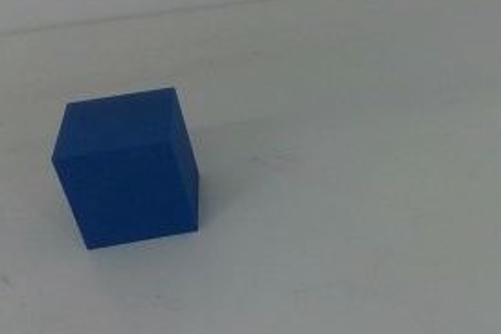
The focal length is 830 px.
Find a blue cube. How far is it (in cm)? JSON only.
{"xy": [123, 166], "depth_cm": 36.1}
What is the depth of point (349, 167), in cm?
42.5
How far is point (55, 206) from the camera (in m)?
0.420
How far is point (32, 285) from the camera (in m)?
0.370
